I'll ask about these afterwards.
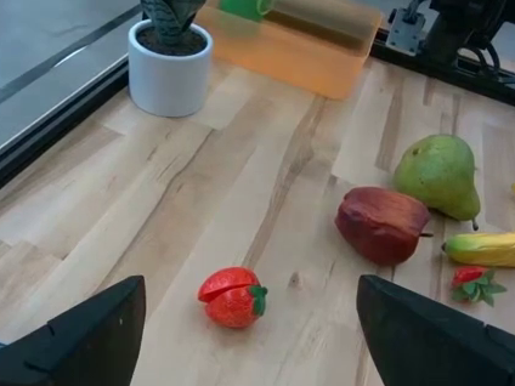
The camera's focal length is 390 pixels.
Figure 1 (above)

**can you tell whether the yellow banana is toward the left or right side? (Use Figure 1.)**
right

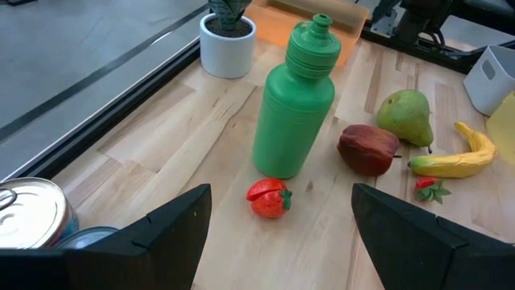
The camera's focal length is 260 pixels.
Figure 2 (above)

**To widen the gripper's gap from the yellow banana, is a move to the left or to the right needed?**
left

